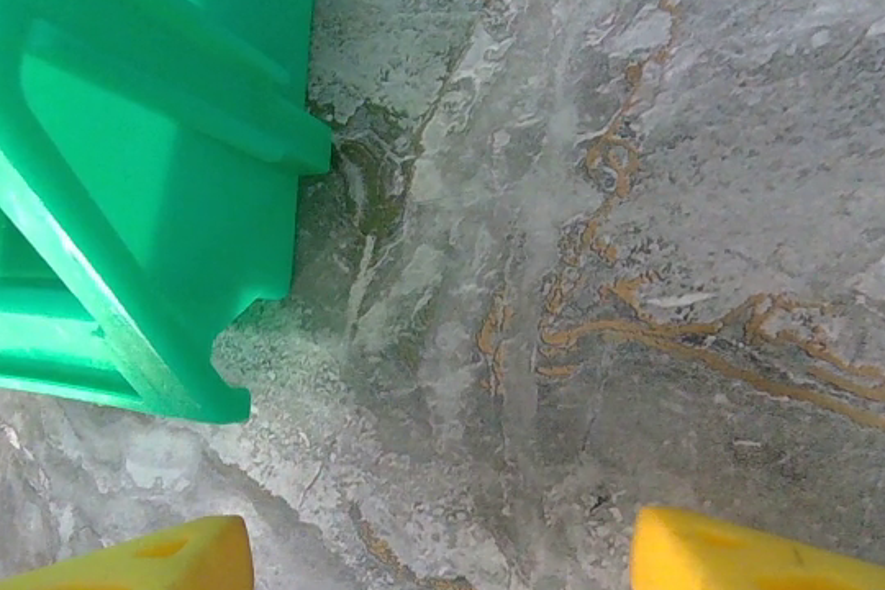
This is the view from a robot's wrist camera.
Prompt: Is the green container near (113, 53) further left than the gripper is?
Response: Yes

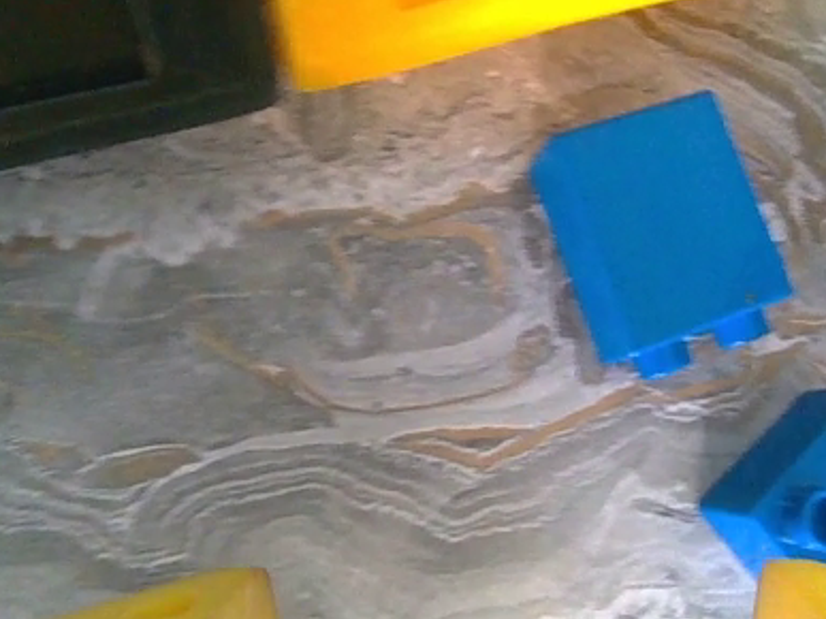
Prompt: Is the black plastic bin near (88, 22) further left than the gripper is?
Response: Yes

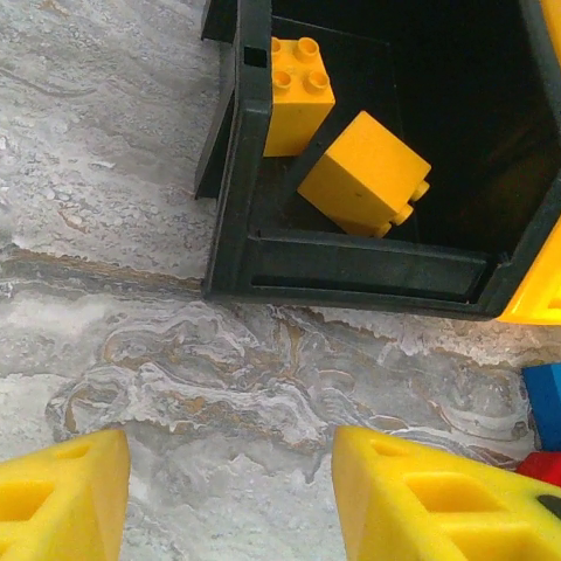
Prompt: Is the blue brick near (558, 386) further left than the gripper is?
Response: No

